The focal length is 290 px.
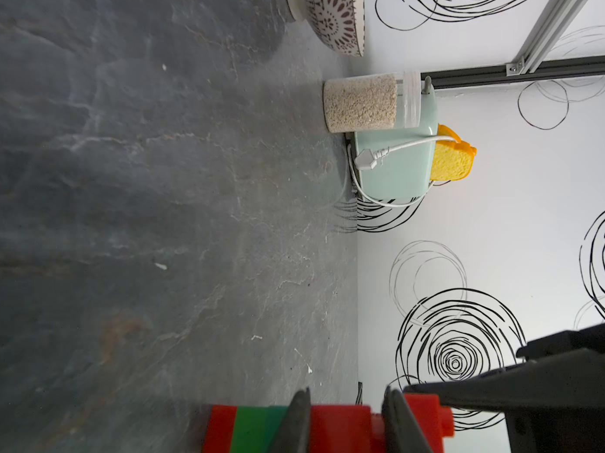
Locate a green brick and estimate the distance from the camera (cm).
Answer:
[254,442], 11.9 cm

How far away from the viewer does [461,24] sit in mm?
567

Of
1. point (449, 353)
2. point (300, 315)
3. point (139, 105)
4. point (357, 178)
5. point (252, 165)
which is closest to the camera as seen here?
point (139, 105)

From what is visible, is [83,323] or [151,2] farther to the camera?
[151,2]

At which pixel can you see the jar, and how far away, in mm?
(360, 102), 365 mm

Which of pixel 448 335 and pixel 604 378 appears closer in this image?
pixel 604 378

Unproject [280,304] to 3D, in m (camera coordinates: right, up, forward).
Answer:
(-0.015, -0.057, 0.227)

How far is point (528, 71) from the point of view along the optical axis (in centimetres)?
63.2

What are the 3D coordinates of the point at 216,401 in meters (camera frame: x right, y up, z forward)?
(-0.041, -0.080, 0.147)

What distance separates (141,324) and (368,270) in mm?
668

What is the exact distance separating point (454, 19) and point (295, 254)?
0.59m

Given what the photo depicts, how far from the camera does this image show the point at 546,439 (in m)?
0.12

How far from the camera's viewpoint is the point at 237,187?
17.4 cm

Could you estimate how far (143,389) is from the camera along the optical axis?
4.28 inches

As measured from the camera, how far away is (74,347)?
0.09 meters

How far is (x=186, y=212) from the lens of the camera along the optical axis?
133mm

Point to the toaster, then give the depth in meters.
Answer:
(395,168), 0.548 meters

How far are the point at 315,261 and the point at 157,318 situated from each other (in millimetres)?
225

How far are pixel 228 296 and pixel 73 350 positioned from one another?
7.7 centimetres

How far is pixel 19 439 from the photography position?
77 mm
